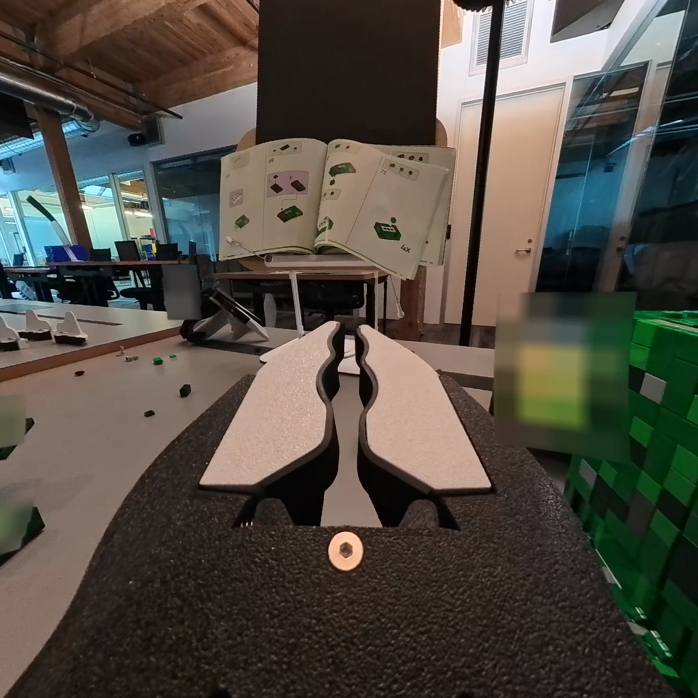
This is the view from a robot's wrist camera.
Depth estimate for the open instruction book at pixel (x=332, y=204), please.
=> It's 40.9 cm away.
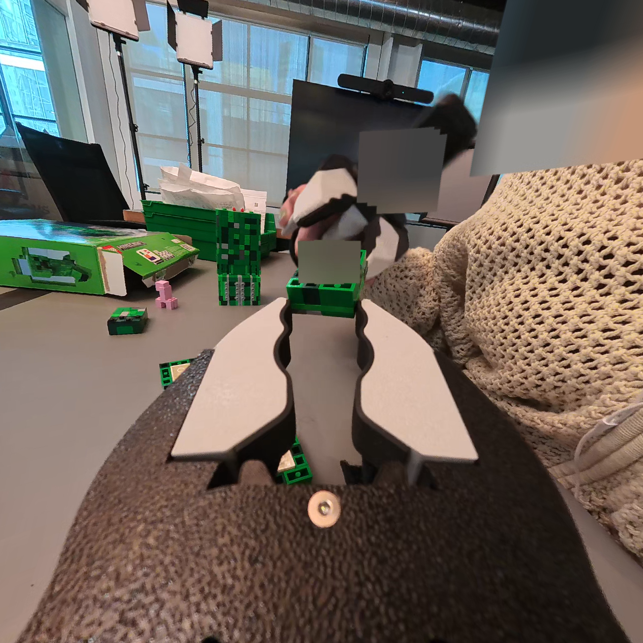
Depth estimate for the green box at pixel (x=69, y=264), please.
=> It's 39.4 cm away.
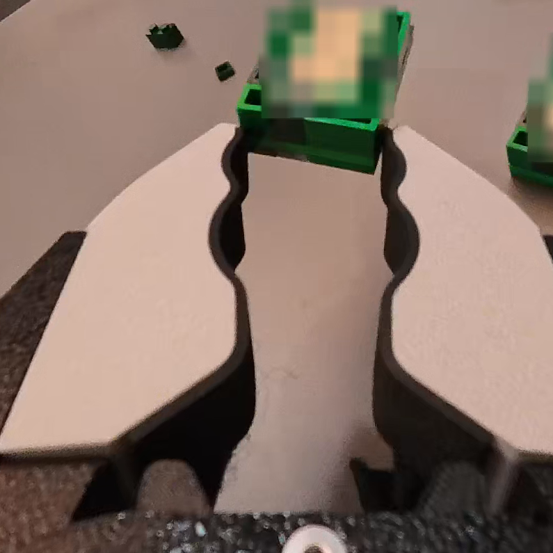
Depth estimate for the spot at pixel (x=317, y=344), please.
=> It's 17.5 cm away.
